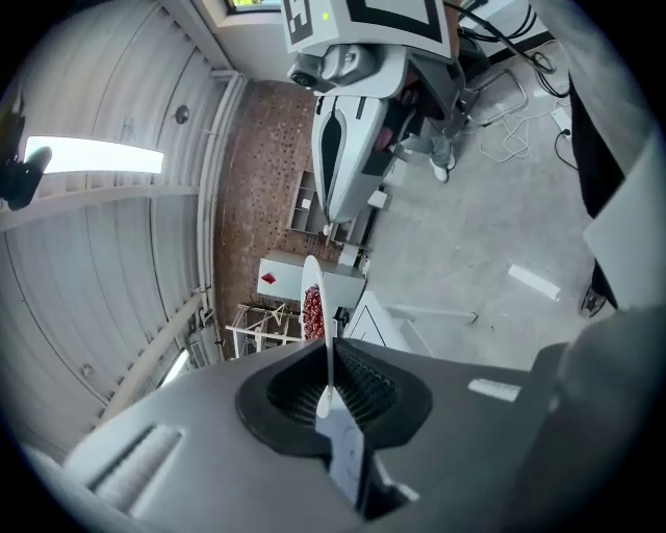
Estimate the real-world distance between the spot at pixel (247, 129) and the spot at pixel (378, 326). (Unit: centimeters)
About 279.3 cm.
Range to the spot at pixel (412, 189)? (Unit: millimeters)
About 1548 mm.
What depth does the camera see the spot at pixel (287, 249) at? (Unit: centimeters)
About 244.0 cm.
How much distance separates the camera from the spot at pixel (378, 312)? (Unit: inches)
About 19.3 in.
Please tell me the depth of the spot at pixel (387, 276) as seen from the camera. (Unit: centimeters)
About 180.1 cm.
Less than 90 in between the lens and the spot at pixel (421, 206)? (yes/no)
Yes.
